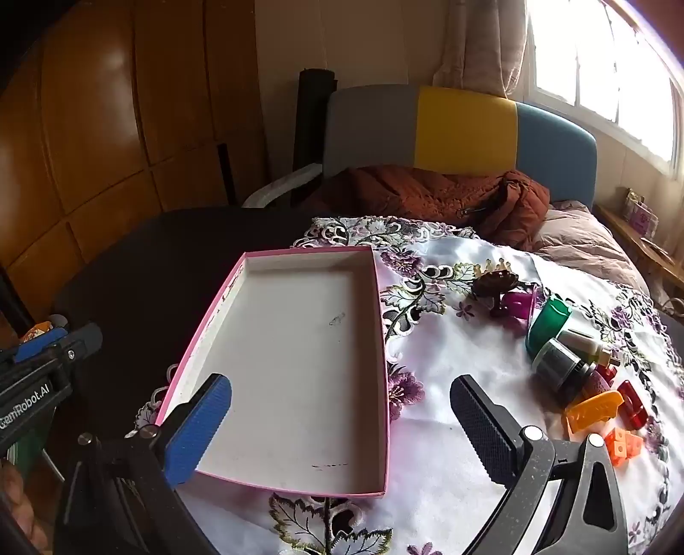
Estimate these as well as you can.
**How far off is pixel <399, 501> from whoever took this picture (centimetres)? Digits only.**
14.6

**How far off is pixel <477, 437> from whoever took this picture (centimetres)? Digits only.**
7.8

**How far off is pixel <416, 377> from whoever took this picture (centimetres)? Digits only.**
23.3

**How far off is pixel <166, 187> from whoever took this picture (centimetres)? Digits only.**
81.7

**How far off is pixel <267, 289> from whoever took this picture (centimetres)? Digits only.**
34.3

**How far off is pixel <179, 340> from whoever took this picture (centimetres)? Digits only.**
28.2

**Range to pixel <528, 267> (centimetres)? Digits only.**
36.3

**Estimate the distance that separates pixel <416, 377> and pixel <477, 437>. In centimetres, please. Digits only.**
15.7

